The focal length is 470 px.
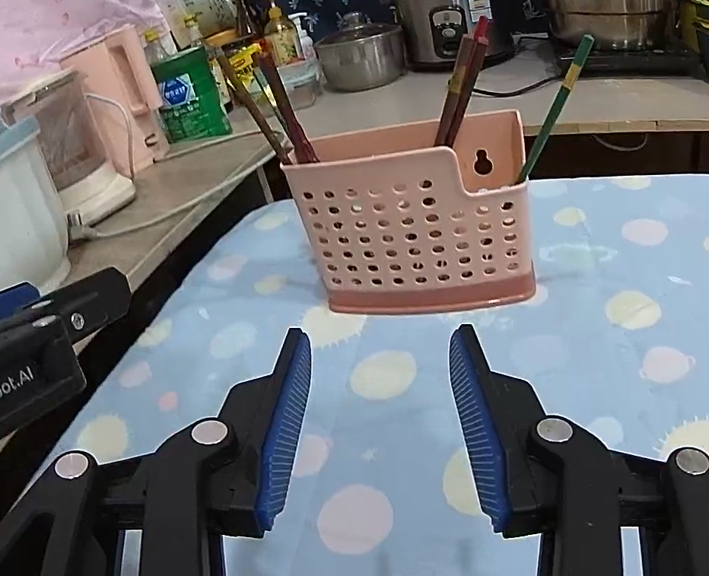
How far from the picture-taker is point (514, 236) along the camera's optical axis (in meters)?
0.351

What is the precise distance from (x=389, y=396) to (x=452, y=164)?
172 millimetres

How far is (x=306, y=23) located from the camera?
1.186 m

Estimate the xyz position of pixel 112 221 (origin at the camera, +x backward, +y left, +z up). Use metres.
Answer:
(-0.589, 0.337, 0.082)

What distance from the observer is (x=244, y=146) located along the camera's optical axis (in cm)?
69.9

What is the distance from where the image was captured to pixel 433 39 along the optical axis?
824 millimetres

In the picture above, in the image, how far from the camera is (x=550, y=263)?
1.330ft

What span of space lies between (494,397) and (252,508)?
51mm

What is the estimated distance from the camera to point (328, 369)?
378 mm

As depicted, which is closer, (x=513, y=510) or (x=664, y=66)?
(x=513, y=510)

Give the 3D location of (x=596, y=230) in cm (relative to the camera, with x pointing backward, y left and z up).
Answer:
(-42.2, -23.8, 5.1)

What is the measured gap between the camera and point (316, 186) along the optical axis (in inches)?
14.00

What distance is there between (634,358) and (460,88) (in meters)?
0.227

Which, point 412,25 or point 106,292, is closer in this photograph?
point 106,292

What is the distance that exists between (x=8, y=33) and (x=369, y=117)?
673mm

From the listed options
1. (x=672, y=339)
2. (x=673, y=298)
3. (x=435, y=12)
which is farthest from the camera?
(x=435, y=12)

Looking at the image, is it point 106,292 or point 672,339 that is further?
point 672,339

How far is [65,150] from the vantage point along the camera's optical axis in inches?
24.11

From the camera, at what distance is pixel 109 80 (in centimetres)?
64.1

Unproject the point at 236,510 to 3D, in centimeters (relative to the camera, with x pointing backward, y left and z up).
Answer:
(-7.1, 2.0, -3.7)

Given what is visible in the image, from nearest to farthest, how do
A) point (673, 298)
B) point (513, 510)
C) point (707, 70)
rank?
1. point (513, 510)
2. point (673, 298)
3. point (707, 70)

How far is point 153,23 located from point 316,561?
1.140 meters

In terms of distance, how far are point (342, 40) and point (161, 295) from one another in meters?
0.610
